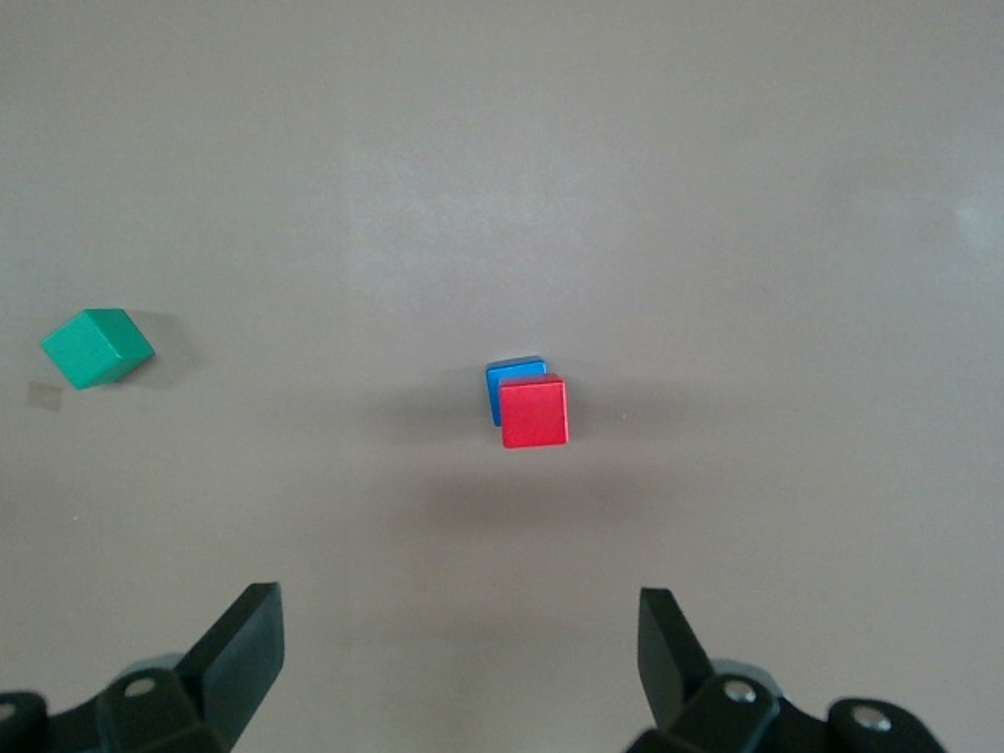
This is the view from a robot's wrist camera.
In three-dimensional space, how far apart are the blue block @ <518, 367> and the red block @ <535, 408>? Give it in centimetres. Reply in plain English. -> A string stretched from the blue block @ <518, 367> to the red block @ <535, 408> would measure 6.5 cm.
How wide should I open the fingers to get around the red block @ <535, 408>? Give it in centimetres. Reply in plain English. -> For the red block @ <535, 408>, the width is 4.8 cm.
Give the depth of the red block @ <535, 408> relative to the camera. Give it in centimetres. Reply in plain English. -> The distance from the camera to the red block @ <535, 408> is 45.1 cm.
